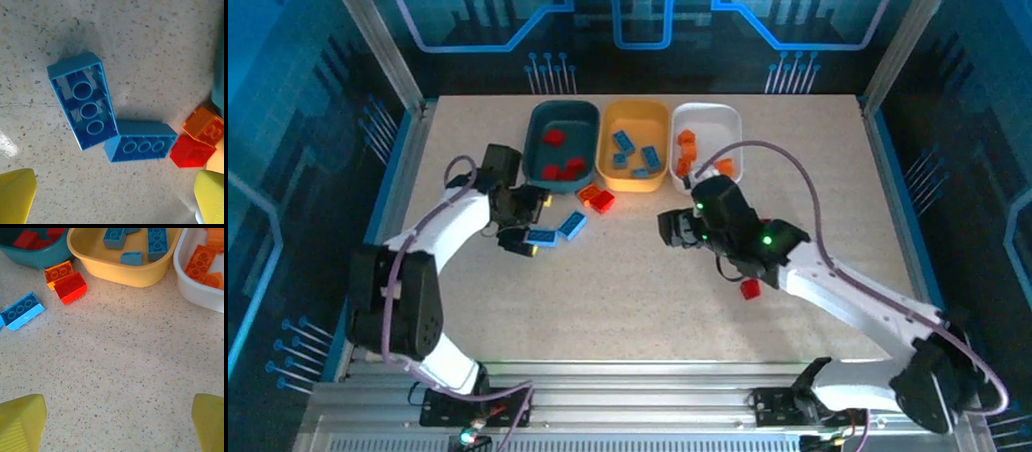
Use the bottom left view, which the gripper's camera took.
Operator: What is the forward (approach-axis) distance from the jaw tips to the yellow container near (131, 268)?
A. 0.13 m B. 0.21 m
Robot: B
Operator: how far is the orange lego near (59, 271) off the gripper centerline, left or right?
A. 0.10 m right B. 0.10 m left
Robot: B
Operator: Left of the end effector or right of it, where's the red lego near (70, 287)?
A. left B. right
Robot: A
